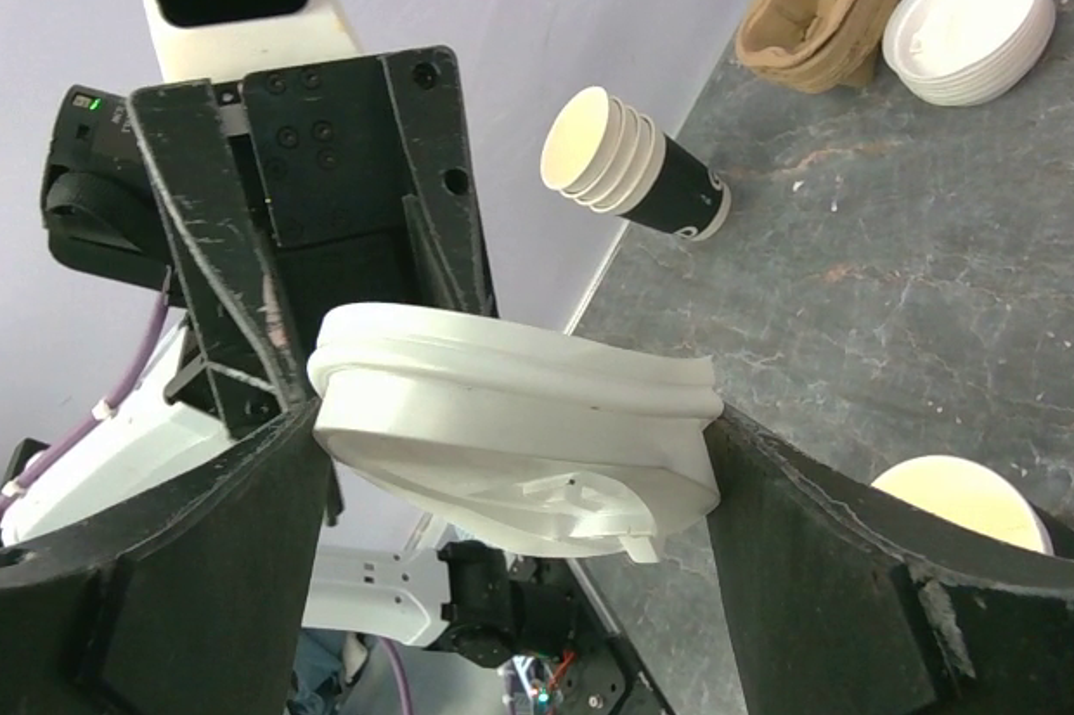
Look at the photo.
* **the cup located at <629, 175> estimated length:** 18 cm.
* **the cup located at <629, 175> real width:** 8 cm.
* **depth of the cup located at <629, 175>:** 61 cm.
